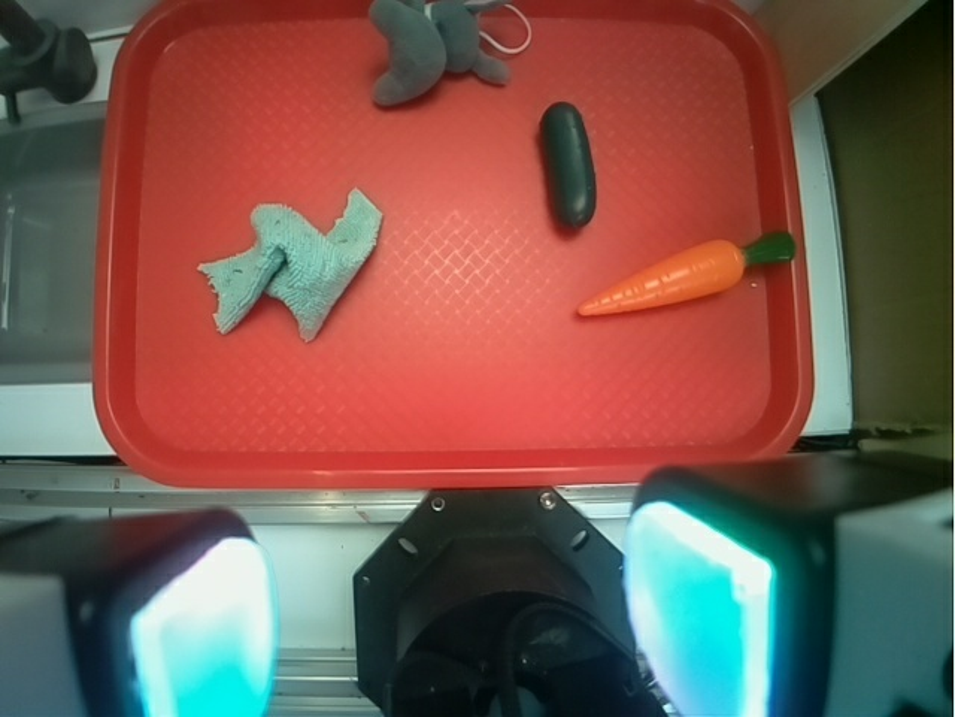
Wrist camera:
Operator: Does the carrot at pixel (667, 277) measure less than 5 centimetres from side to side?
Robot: yes
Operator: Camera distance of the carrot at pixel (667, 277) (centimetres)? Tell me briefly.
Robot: From where the picture was taken, the carrot at pixel (667, 277) is about 26.6 centimetres away.
